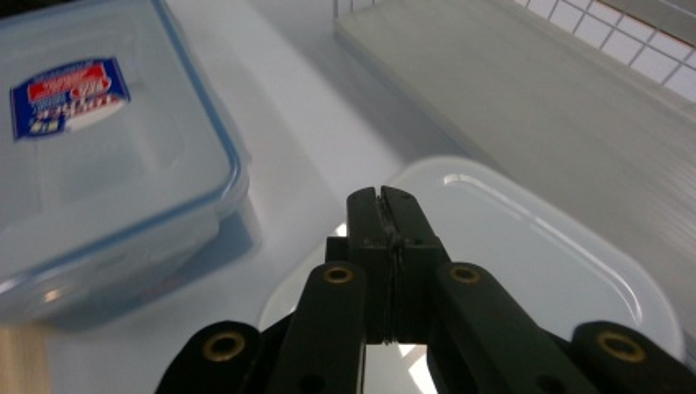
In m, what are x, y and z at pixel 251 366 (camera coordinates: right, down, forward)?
(-0.014, 0.026, 0.054)

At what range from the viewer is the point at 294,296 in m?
0.190

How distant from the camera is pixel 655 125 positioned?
0.233 m

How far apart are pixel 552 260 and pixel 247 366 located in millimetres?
188

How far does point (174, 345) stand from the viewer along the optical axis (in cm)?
17.7

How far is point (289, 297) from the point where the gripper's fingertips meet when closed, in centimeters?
9.7

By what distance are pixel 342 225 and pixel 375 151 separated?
0.203ft

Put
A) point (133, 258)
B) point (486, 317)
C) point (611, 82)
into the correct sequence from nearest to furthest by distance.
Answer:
point (486, 317), point (133, 258), point (611, 82)

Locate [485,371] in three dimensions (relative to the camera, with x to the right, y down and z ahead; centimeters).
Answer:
(2.0, 2.6, 5.2)

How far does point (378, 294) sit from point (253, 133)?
7.87 inches

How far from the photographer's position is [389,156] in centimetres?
24.2

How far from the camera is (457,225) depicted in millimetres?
209

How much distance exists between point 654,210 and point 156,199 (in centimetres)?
25.5

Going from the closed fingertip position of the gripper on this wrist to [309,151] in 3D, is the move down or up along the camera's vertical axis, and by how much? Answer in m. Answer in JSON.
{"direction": "up", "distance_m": 0.040}

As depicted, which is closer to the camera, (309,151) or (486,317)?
(486,317)

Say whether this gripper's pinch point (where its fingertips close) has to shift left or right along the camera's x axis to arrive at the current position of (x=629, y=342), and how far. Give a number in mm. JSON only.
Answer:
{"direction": "right", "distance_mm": 37}

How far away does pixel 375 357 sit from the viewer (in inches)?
6.78

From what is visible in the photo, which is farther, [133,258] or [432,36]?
[432,36]

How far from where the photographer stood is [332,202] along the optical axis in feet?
0.729

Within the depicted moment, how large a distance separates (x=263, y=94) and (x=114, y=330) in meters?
0.185

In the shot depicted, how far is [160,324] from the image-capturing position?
0.183 metres

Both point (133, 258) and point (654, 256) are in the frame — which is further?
point (654, 256)

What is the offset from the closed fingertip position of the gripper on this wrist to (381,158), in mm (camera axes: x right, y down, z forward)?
(15, -35, 129)

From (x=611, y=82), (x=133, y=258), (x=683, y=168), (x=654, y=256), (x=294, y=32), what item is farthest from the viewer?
(x=294, y=32)

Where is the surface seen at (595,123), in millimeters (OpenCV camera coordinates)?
(165, -49, 235)

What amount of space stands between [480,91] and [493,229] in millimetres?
107

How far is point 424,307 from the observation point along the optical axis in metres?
0.080
